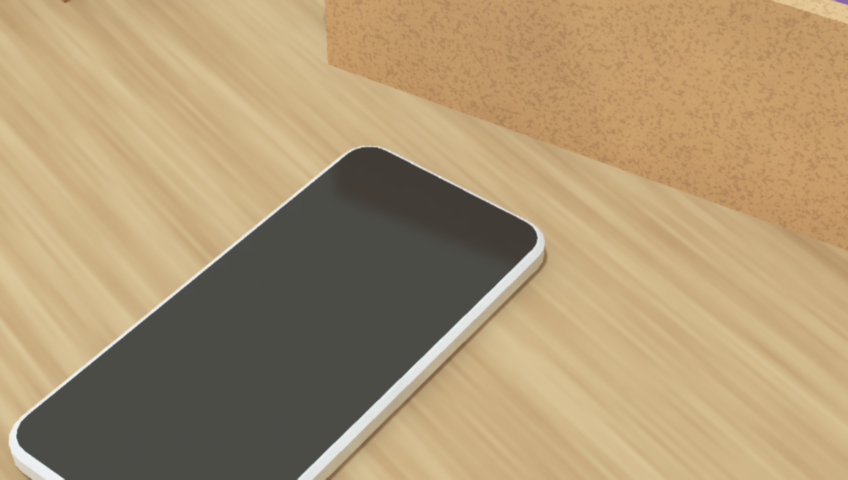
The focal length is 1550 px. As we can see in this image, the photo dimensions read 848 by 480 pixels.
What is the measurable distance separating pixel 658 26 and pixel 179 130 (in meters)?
0.154

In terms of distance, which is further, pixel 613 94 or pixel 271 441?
pixel 613 94

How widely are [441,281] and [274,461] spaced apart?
0.075 meters

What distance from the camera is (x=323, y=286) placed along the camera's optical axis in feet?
1.398

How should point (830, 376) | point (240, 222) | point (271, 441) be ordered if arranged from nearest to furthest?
point (271, 441), point (830, 376), point (240, 222)

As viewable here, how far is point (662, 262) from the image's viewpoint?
17.51 inches

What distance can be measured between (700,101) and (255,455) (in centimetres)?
16.2

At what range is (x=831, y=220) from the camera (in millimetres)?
444

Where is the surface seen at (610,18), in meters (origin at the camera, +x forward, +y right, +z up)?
(0.439, 0.053, 0.063)

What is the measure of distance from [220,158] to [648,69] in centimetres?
13.3

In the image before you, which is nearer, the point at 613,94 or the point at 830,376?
the point at 830,376

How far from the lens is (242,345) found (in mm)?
410

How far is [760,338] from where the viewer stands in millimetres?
424

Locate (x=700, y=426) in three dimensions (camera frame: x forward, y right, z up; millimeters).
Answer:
(401, 72, -48)

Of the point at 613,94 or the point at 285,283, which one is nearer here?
the point at 285,283

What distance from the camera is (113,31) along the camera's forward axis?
1.717 ft

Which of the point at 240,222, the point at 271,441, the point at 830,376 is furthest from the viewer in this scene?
the point at 240,222

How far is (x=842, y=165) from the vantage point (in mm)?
430

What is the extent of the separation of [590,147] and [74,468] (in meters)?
0.186

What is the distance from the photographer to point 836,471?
391mm

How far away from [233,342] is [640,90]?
139 mm

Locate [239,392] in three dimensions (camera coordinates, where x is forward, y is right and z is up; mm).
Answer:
(399, -47, -39)

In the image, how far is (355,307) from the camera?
0.420m
